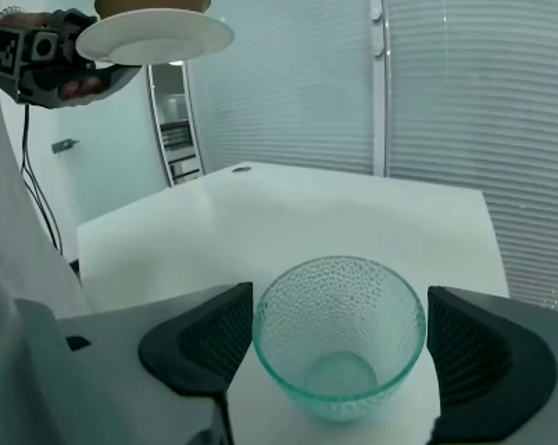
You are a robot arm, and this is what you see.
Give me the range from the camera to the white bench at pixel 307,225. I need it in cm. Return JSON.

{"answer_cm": 34.9}

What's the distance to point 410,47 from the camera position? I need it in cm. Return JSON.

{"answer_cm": 32.9}

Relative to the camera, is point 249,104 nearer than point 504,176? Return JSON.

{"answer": false}

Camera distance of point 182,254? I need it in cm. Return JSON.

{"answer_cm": 33.7}

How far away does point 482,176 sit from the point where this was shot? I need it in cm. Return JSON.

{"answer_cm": 35.2}

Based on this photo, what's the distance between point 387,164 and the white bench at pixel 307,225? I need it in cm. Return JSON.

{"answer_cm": 34.3}

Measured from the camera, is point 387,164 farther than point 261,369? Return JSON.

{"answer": true}

